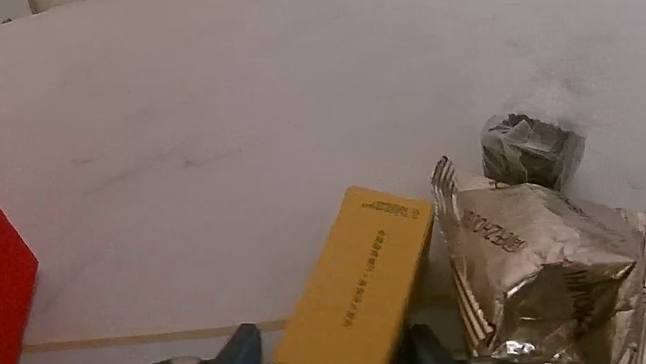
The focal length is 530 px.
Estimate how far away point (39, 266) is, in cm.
19.7
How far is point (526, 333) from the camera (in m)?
0.13
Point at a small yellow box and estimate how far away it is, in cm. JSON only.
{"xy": [340, 339], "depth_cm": 13.4}
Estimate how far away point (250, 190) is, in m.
0.22
